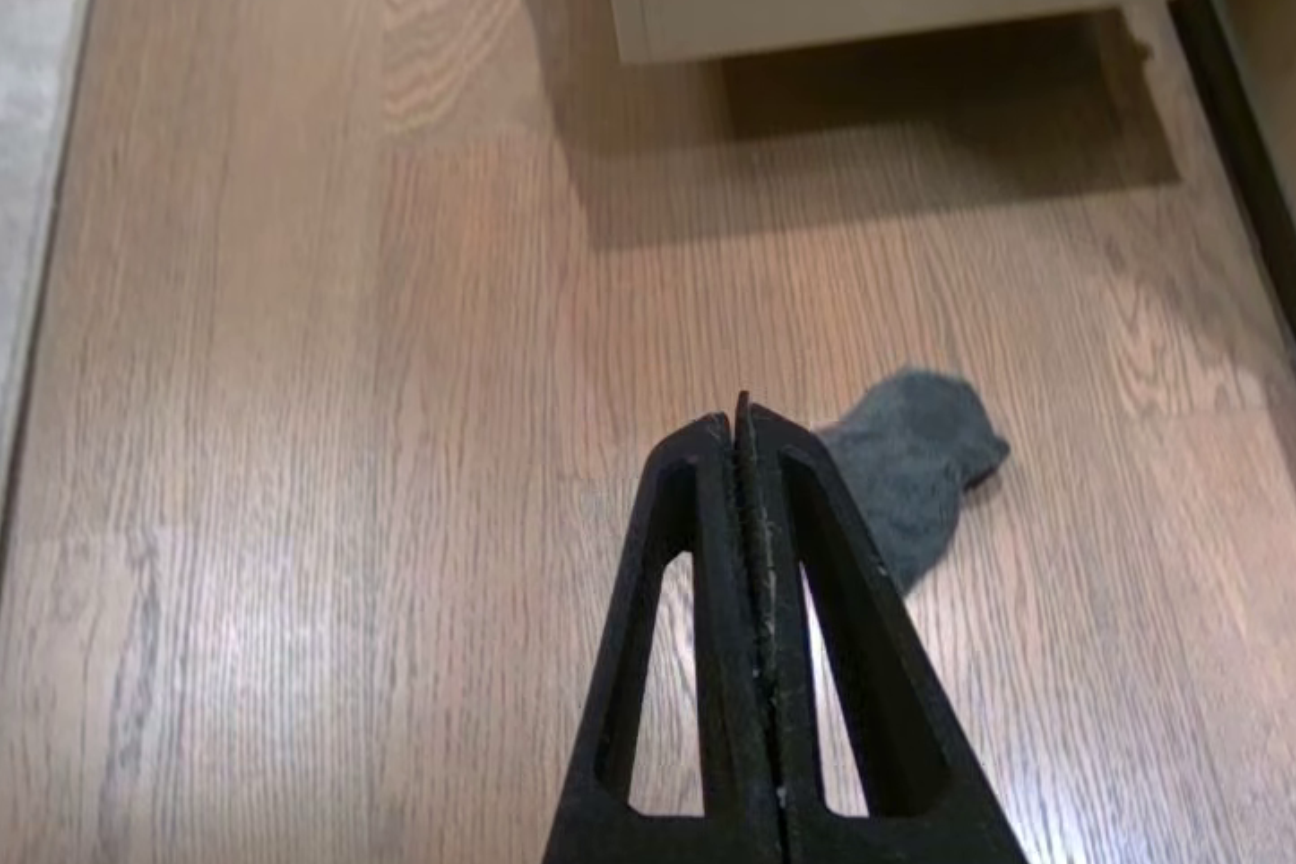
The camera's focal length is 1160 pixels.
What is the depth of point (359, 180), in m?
0.908
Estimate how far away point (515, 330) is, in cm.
83.8
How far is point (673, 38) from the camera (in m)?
0.769
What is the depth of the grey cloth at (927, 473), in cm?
73.4
